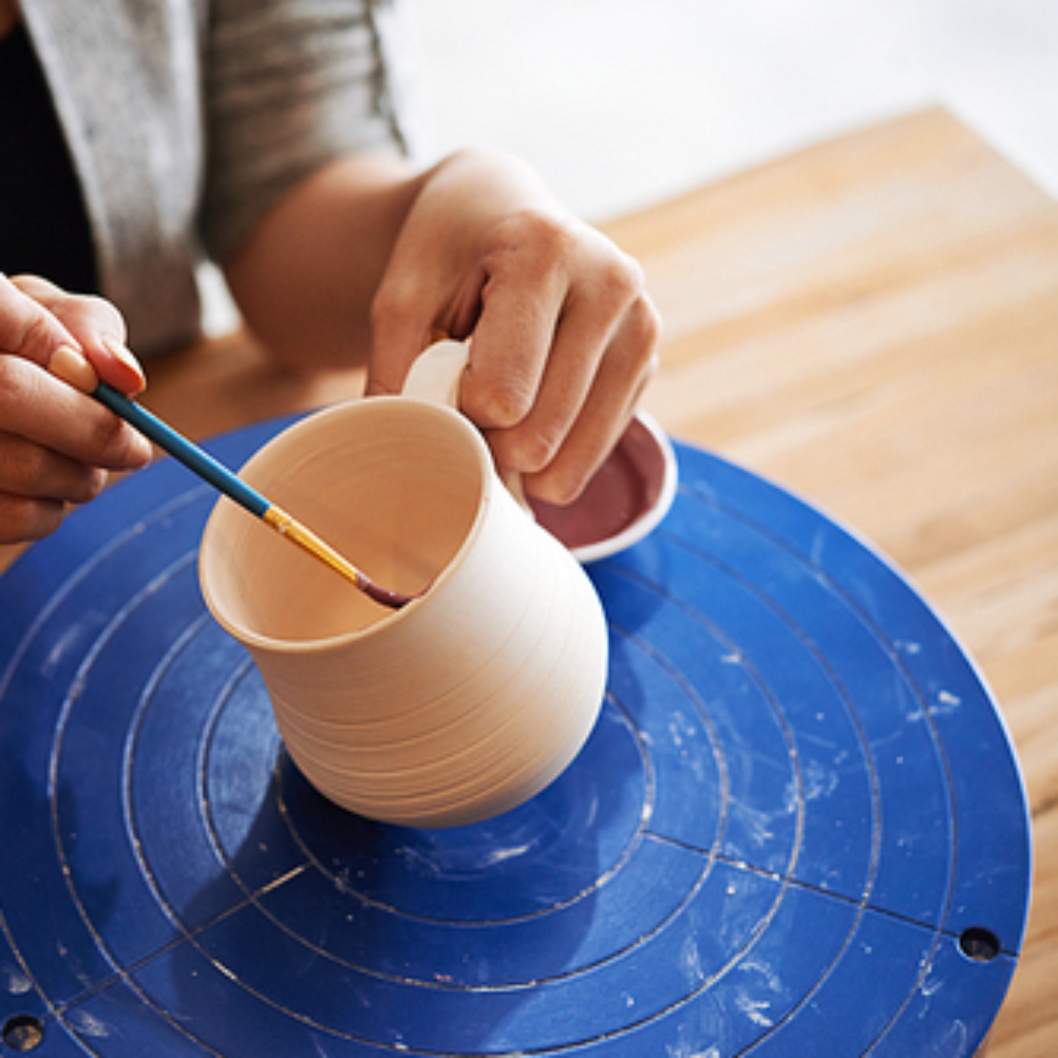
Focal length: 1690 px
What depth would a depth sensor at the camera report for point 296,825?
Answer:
46.3 centimeters
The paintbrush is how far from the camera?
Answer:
41.7 centimeters
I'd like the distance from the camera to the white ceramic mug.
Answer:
38.8 centimeters
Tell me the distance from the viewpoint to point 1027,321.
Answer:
61.0 centimeters
